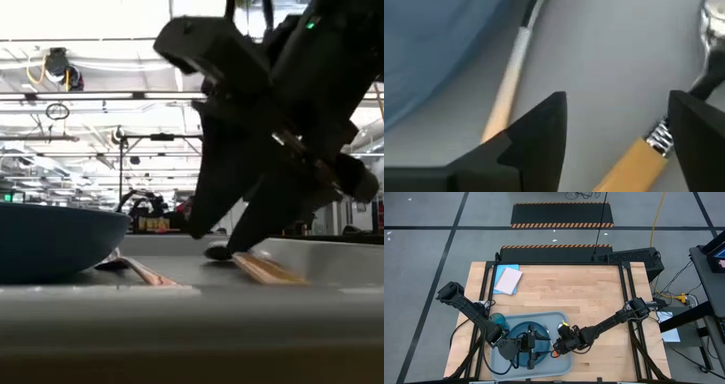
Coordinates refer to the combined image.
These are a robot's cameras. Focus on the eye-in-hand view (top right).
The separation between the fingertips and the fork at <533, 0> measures 2.8 in.
